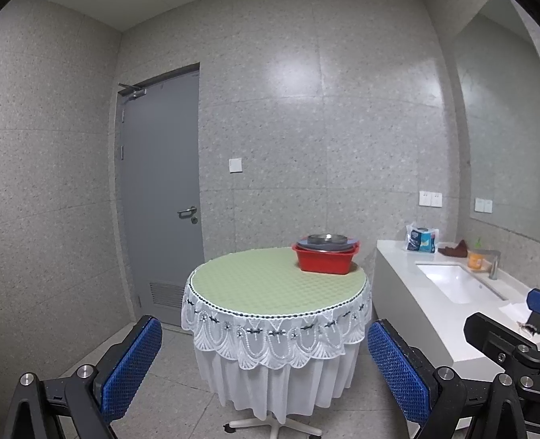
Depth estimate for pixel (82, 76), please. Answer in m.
1.240 metres
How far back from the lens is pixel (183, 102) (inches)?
58.3 inches
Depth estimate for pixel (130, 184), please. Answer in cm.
164.2 centimetres
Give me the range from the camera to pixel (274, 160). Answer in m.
1.410 metres
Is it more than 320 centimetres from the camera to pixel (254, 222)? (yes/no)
no
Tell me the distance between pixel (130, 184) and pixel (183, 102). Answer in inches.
28.3 inches
